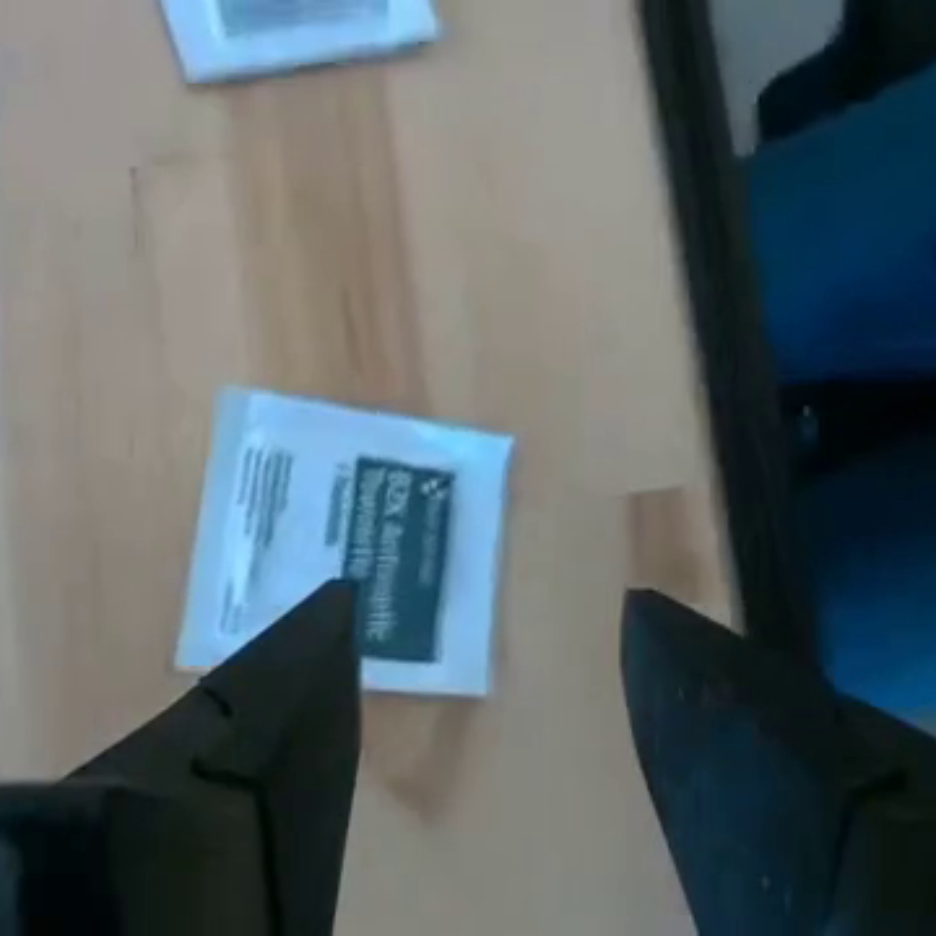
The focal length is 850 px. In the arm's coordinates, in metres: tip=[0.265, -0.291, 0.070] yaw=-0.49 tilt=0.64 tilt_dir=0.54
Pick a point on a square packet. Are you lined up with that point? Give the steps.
Square packet: pixel (347, 536)
Where the gripper would land if lowered straight down: (381, 627)
Error right in the image: about -0.007 m
Error up in the image: about 0.017 m
Image right, in the arm's axes = (cos(yaw), sin(yaw)) = (cos(-0.49), sin(-0.49)) = (0.882, -0.471)
Image up, in the arm's axes = (-sin(yaw), cos(yaw)) = (0.471, 0.882)
Move = error right * image right + error up * image up = -0.007 * (0.882, -0.471) + 0.017 * (0.471, 0.882) = (0.002, 0.018) m
New position = tip + move = (0.265, -0.291) + (0.002, 0.018) = (0.267, -0.273) m
Length of the move = sqrt(0.002^2 + 0.018^2) = 0.018 m
Lined up (within 0.02 m)? 0.018 < 0.02, so yes
